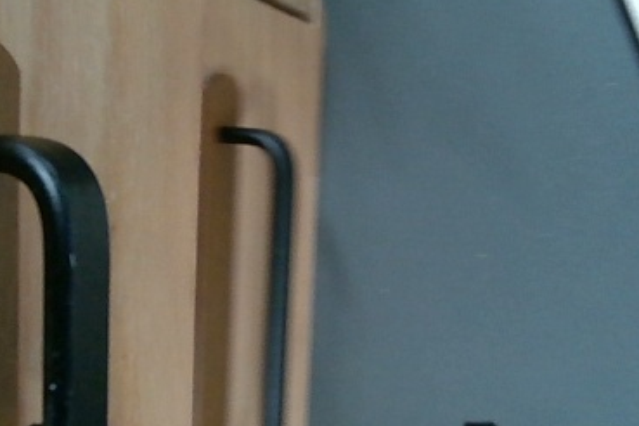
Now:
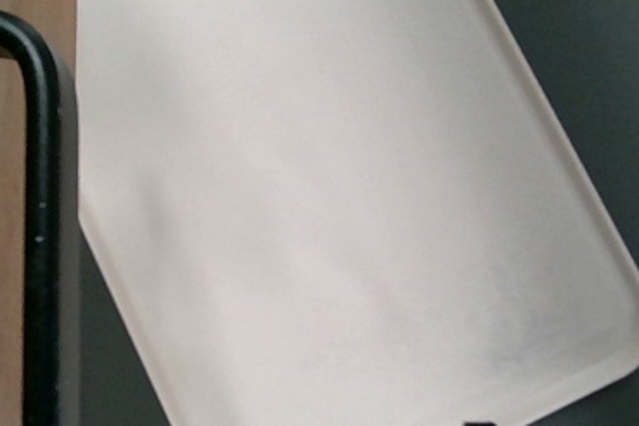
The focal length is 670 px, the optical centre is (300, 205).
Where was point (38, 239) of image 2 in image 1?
moved
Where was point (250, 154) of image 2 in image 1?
out of view
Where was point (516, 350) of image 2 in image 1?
out of view
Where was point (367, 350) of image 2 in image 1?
out of view
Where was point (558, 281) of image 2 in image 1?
out of view
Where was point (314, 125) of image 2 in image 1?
out of view
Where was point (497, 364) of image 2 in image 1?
out of view
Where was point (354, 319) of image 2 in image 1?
out of view
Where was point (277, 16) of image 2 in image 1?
out of view
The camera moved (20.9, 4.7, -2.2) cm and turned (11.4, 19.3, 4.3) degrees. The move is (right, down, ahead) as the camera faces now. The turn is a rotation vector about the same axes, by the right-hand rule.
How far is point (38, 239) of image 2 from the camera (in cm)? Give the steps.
In image 1: it moved, so can't triangulate
Estimated depth ≈ 12.5 cm
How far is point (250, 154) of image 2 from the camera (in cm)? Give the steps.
In image 1: out of view, so can't triangulate
Estimated depth ≈ 39.3 cm
